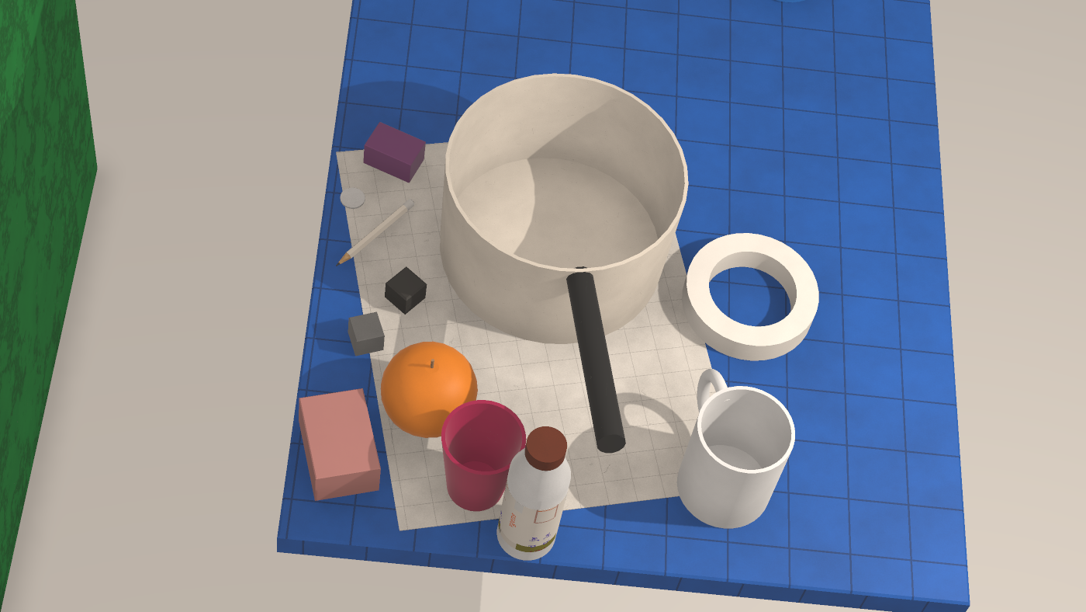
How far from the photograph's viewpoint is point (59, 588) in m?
2.305

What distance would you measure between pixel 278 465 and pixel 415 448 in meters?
0.842

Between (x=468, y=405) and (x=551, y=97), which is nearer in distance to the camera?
(x=468, y=405)

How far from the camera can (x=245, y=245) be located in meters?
2.585

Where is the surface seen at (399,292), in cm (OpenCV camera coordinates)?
(-11.9, -1.1, 165.9)

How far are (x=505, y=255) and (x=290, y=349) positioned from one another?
972 mm

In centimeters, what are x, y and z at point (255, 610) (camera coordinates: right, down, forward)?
(-33.3, 35.2, 231.7)

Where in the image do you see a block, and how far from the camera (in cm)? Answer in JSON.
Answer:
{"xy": [339, 444], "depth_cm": 156.2}

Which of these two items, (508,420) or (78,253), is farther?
(78,253)

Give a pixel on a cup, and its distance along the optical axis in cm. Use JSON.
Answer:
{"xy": [480, 449], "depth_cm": 159.2}

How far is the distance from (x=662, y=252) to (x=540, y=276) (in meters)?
0.111

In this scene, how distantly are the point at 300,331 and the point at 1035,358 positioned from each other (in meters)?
0.959

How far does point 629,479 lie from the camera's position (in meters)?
1.616

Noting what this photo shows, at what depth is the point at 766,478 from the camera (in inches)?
60.47

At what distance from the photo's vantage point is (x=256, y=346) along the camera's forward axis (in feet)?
8.219

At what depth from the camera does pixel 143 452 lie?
241.0 centimetres

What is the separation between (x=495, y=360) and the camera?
166.2 cm

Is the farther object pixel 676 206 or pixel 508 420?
pixel 676 206

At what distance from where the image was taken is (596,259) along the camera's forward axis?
1.723 meters
